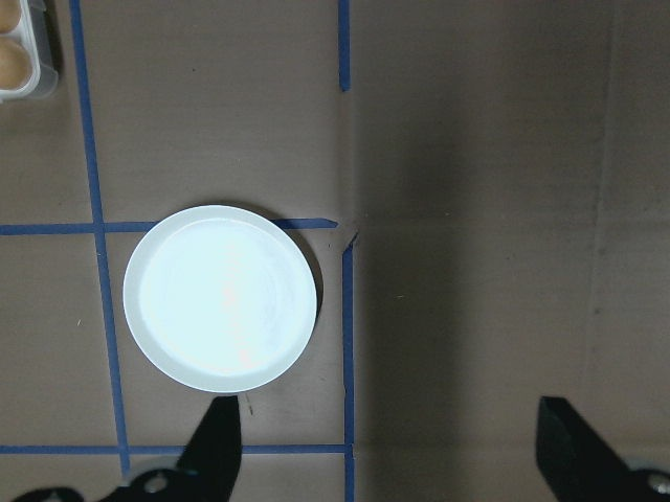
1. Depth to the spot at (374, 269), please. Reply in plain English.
Somewhere near 46.6 cm.
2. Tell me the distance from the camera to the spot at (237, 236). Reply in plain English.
Around 45.7 cm.
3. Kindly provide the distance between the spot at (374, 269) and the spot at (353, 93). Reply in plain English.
I'd say 16.3 cm.
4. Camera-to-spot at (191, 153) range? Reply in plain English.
Approximately 44.9 cm.
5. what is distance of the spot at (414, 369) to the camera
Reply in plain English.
It's about 48.5 cm away.
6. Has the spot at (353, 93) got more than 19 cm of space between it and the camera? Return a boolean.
True
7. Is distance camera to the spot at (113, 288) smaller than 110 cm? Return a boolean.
True
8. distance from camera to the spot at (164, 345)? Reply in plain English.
Depth: 47.7 cm.
